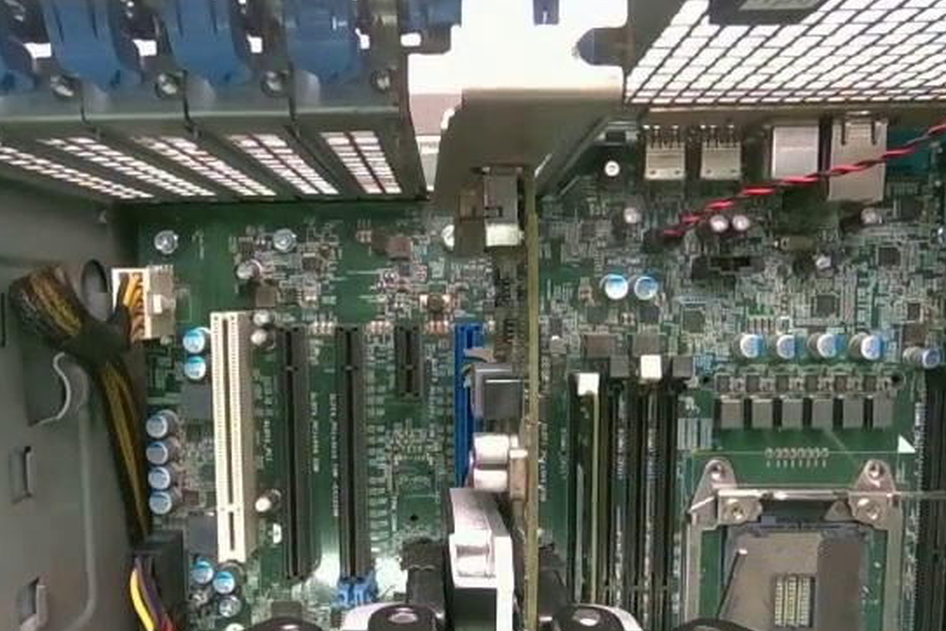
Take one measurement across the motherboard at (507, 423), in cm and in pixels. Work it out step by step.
True size ≈ 27.3 cm
Endpoints: (149, 431), (931, 415)
Size in pixels = √((931 − 149)² + (431 − 415)²) = 782 px
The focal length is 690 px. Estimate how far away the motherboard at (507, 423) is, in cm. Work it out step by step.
Distance = focal length × true size ÷ size in pixels = 690 × 27.3 ÷ 782 = 24.1 cm
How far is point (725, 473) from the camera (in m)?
0.240
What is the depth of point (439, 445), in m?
0.242
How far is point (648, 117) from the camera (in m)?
0.205
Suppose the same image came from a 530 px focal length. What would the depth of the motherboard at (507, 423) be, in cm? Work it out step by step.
Distance = focal length × true size ÷ size in pixels = 530 × 27.3 ÷ 782 = 18.5 cm
